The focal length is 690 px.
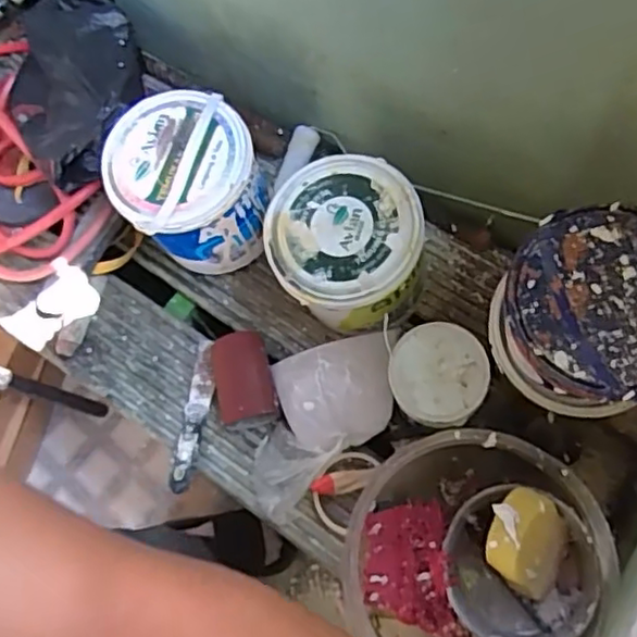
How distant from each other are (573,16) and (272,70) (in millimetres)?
457

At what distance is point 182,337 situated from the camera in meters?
0.97

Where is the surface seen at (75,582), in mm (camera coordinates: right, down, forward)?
(-95, 103, 291)

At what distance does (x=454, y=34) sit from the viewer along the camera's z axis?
63.0cm

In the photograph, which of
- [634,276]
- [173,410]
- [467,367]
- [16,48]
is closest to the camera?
[634,276]

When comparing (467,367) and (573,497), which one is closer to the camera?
(573,497)

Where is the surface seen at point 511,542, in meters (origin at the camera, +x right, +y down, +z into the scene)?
(0.175, 0.200, 0.641)

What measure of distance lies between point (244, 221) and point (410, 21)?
33.8cm

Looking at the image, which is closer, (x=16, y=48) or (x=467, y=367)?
(x=467, y=367)

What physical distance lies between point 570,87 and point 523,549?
422 millimetres

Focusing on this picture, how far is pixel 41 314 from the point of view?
96.9 cm

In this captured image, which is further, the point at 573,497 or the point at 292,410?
the point at 292,410

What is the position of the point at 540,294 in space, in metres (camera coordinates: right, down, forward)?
(0.177, -0.020, 0.543)

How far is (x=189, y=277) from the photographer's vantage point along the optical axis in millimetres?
980

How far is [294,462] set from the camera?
0.85 metres

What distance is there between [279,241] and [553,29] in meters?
0.36

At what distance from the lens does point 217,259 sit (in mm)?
934

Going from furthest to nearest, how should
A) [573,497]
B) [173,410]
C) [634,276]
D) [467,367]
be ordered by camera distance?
[173,410] > [467,367] > [573,497] > [634,276]

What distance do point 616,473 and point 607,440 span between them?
3.9cm

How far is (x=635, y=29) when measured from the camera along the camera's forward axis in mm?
506

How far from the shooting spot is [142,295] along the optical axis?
0.99m

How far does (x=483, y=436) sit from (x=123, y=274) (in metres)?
0.57

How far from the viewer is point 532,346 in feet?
1.77
